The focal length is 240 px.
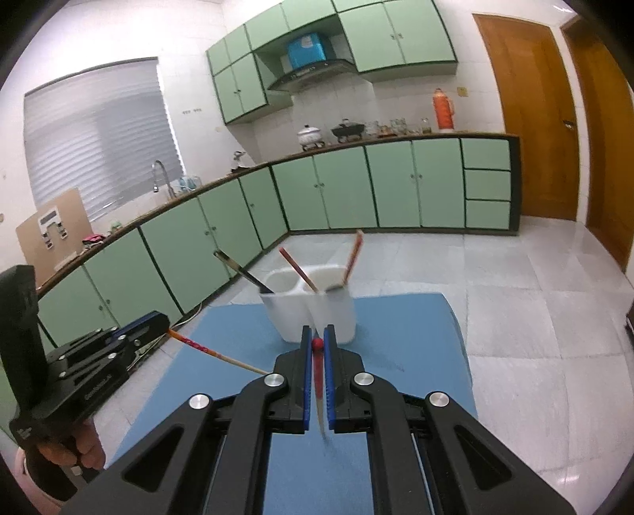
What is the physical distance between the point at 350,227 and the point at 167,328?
6.701ft

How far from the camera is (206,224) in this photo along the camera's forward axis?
159.7 centimetres

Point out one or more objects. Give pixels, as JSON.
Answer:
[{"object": "red chopstick", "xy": [319, 376]}]

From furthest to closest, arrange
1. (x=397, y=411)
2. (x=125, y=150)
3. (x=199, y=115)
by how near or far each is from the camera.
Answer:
(x=199, y=115), (x=125, y=150), (x=397, y=411)

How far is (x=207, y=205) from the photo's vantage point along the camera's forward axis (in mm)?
1590

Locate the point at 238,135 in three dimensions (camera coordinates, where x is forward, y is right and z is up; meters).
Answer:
(2.396, -0.906, 1.542)

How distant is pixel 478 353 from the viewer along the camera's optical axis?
79.6cm

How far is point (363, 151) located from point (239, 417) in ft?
6.310

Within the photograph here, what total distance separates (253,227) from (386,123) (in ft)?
5.166

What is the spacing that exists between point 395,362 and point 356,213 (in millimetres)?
1801

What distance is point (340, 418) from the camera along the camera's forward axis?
0.213ft

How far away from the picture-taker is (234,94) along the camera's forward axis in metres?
1.939

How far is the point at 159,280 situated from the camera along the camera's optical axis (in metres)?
1.315

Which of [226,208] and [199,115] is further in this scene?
[199,115]

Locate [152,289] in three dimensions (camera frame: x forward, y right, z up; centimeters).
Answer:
(127.5, -103.2, -12.5)

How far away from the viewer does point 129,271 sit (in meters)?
1.132

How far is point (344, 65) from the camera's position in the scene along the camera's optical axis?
1.465m
